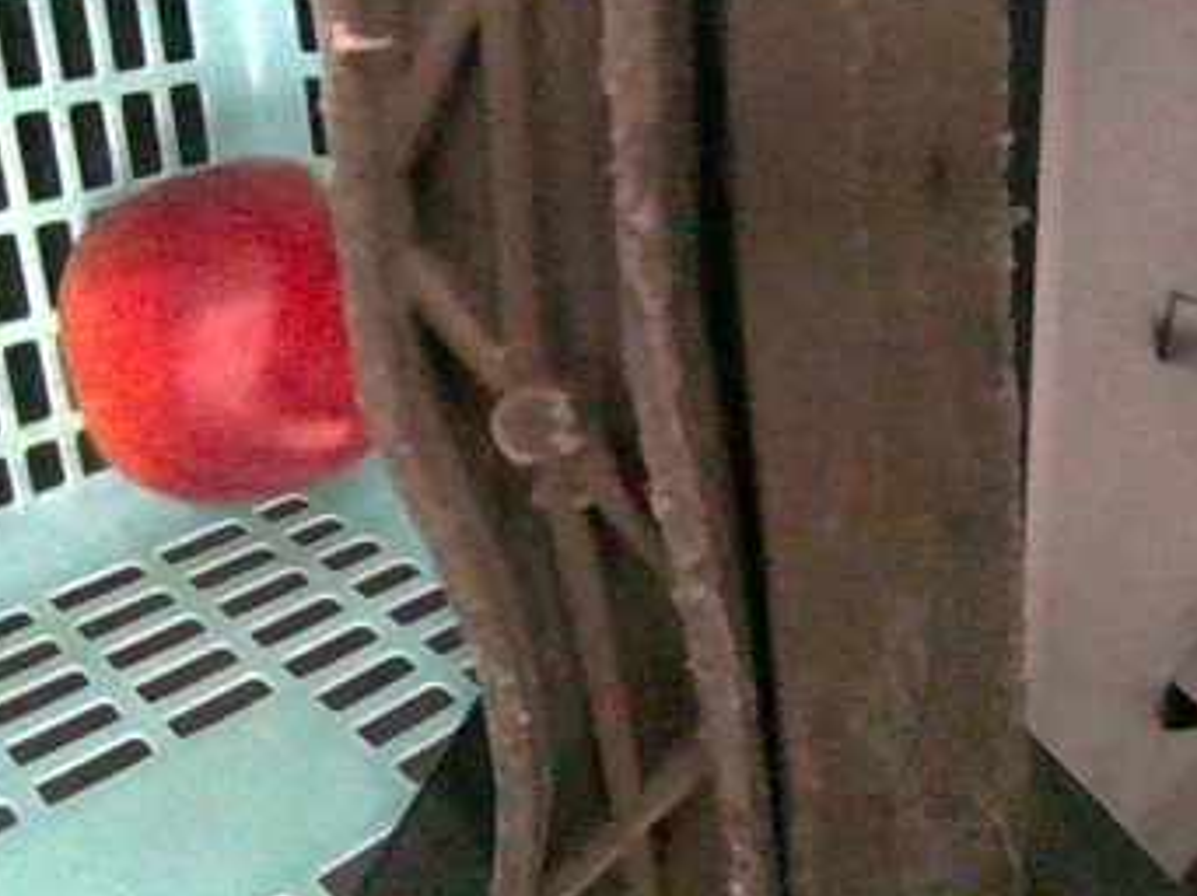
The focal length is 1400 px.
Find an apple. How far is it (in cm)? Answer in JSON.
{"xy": [215, 334], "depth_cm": 30.9}
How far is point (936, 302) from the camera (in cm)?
6.6
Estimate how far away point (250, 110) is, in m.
0.348
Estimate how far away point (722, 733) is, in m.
0.068
